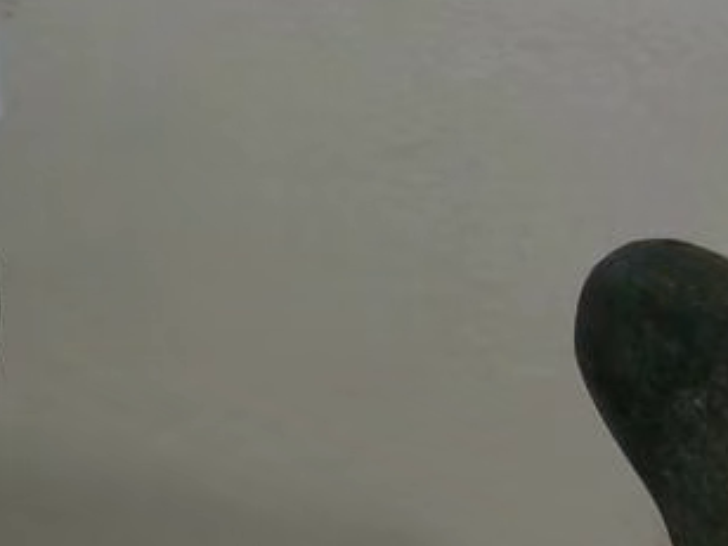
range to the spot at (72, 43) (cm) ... 52
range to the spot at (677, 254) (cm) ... 10
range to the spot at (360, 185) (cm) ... 56
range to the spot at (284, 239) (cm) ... 58
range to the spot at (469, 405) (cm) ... 64
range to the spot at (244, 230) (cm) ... 58
